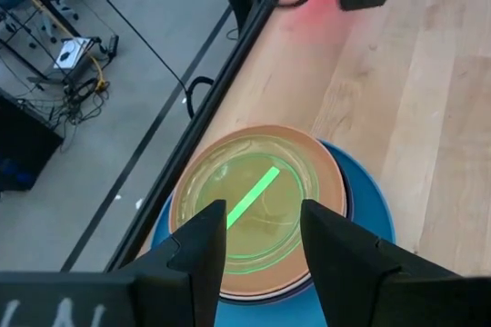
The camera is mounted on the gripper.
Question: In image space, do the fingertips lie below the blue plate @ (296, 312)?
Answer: No

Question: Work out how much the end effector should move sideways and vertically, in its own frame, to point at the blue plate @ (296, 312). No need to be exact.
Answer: 4 cm to the right; 16 cm down

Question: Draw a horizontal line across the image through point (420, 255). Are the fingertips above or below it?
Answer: Above

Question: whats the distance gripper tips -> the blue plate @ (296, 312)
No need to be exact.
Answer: Roughly 20 cm

